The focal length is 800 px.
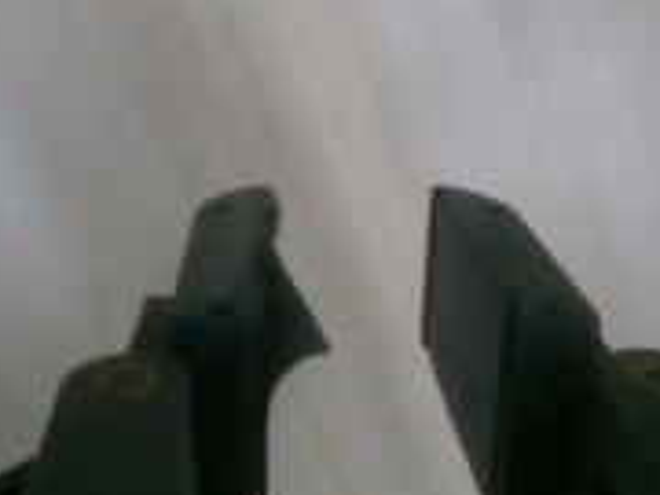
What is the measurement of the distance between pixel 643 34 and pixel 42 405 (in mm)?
140

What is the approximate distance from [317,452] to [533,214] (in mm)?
69

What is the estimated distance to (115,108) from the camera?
0.146 meters

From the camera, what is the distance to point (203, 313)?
7.4 centimetres

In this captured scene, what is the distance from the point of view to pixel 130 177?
5.95 inches

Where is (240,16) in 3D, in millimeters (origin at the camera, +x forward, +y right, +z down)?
(143, -16, -42)

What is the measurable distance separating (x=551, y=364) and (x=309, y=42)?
0.292 ft

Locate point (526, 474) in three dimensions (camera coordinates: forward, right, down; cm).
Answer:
(7.8, 1.8, 2.1)

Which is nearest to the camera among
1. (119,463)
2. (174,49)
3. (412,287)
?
(119,463)

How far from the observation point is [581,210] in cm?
16.2

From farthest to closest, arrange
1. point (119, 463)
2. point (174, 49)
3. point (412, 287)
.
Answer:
point (412, 287) → point (174, 49) → point (119, 463)

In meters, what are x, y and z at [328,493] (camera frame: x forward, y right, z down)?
(0.181, -0.001, 0.054)

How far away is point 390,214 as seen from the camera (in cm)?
15.9

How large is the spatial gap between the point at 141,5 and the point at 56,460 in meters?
0.101

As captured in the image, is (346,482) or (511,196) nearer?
(511,196)

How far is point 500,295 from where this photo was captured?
0.078 metres

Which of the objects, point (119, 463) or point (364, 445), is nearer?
point (119, 463)

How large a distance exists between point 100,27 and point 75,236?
0.041 m

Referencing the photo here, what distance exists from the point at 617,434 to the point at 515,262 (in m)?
0.021

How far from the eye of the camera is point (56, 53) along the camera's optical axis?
14.2cm

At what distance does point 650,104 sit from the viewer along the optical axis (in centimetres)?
15.6

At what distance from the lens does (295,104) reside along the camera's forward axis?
0.149m
